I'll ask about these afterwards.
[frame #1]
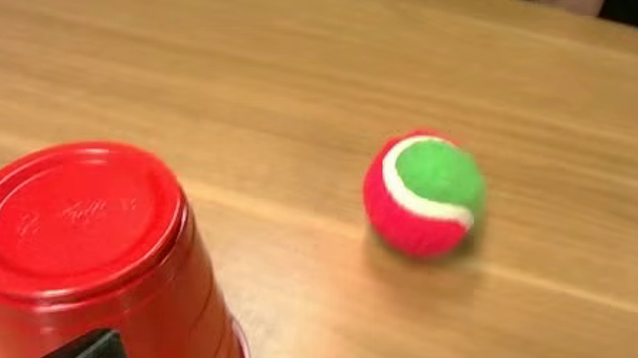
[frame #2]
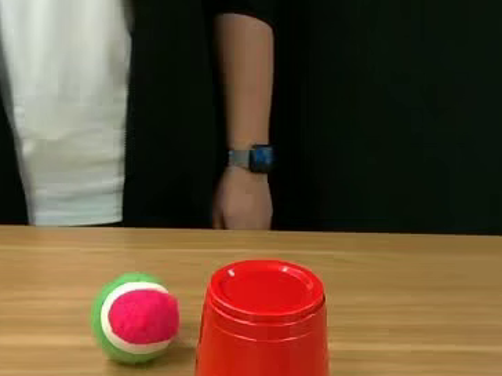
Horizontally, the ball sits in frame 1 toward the right.
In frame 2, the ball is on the left.
